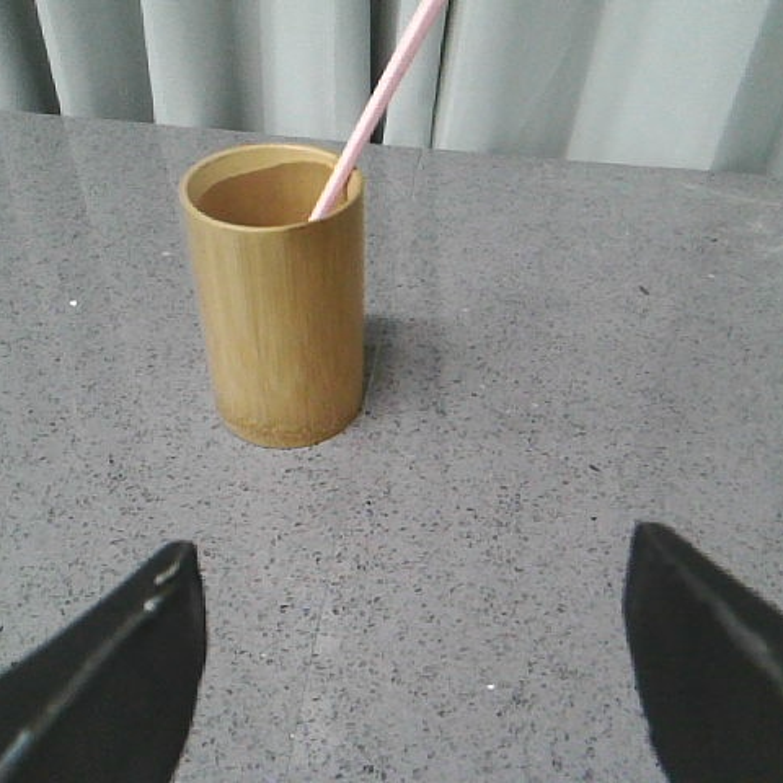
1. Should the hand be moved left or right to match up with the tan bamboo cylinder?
Left
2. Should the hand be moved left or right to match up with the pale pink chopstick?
Left
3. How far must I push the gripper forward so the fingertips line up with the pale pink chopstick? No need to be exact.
11 inches
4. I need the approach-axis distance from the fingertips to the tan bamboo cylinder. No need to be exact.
9 inches
